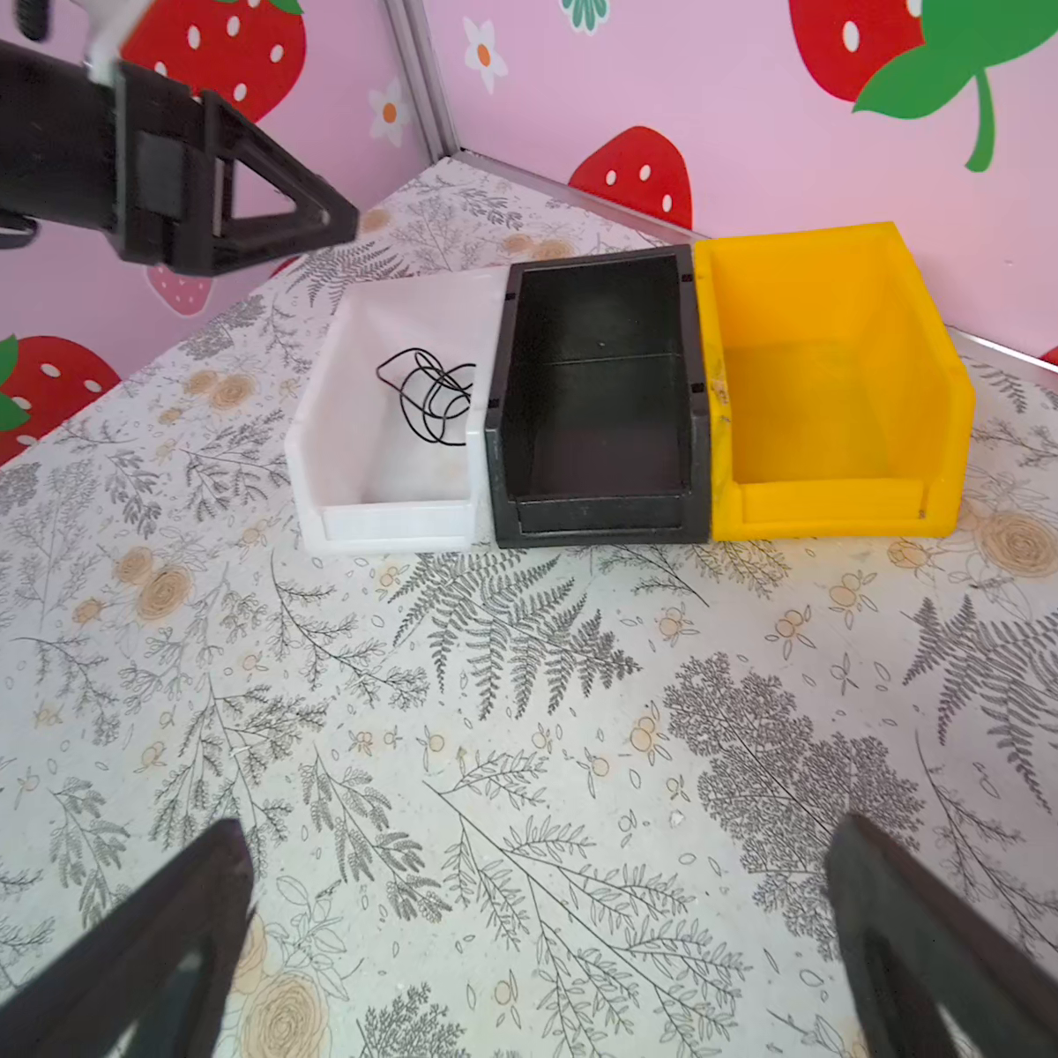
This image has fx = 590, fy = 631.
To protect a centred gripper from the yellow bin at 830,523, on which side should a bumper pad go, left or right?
right
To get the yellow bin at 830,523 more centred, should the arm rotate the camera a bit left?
no
